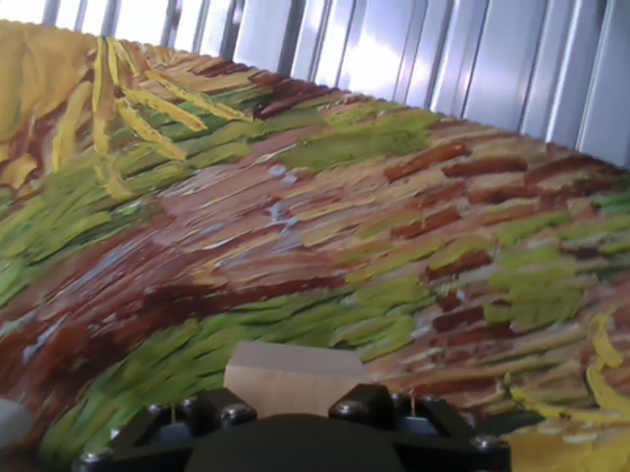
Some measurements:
The spot at (271,58) is at a depth of 39.9cm.
The 3D distance between the spot at (482,317) and the spot at (610,400) comes to 10.3cm.
The range offset of the spot at (610,400) beyond the spot at (25,409) is 11.0cm.
The spot at (271,58) and the spot at (373,336) are 20.1cm apart.
Taking depth into account, the spot at (25,409) and the spot at (419,161) are 27.6cm apart.
The picture puts the spot at (373,336) at a depth of 40.3cm.
Measured from the camera, the spot at (482,317) is 40.5cm away.
From the viewpoint of this photo, the spot at (419,161) is 40.2cm away.
